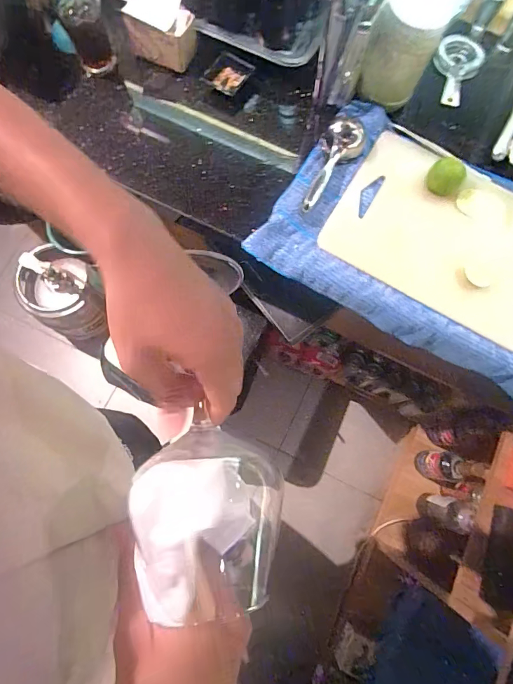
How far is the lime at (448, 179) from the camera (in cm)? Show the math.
Edge pixels: (425, 177), (466, 177)
Actual size ≈ 6.4 cm
Apparent size = 466 − 425 = 41 px
Focal length ≈ 390 px
Distance from the camera = focal length × actual size ÷ apparent size = 390 × 6.4 ÷ 41 = 60.9 cm
